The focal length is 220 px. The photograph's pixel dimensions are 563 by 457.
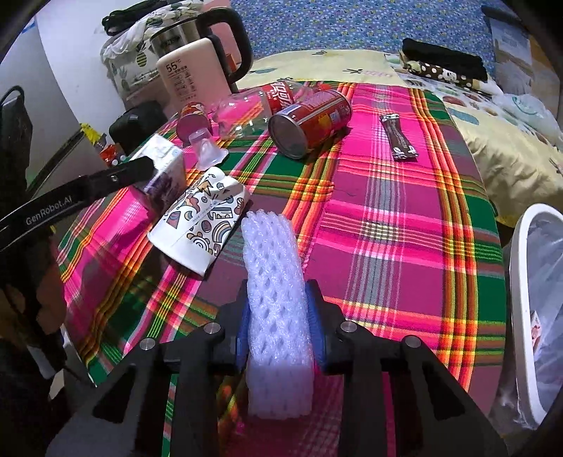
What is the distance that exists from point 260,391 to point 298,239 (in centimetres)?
10.2

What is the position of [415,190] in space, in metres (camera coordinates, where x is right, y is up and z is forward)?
(0.117, 0.036, 0.151)

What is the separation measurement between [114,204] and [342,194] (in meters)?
0.308

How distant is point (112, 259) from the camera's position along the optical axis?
0.186m

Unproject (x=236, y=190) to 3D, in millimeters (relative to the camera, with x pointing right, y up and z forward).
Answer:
(-30, 33, 163)

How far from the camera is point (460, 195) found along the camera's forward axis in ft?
0.449

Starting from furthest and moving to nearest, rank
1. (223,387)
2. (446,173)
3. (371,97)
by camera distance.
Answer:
(371,97)
(446,173)
(223,387)

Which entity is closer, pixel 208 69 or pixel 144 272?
pixel 144 272

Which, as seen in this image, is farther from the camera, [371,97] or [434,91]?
[434,91]

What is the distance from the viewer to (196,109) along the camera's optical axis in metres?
0.269

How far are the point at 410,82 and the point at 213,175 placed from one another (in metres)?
0.800

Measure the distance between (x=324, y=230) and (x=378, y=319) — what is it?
0.071 m

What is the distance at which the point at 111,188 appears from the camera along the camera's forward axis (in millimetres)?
115

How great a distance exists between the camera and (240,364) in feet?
0.213

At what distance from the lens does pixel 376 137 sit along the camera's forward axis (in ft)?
0.670

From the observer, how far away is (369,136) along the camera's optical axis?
20.7 cm

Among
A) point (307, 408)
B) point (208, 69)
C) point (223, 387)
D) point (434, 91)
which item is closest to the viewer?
point (307, 408)

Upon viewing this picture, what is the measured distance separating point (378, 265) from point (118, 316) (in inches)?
8.18

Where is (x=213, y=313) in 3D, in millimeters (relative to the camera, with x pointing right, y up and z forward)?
(-40, -53, 131)

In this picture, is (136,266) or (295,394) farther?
(136,266)

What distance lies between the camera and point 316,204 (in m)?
0.166

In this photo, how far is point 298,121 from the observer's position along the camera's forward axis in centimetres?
17.2
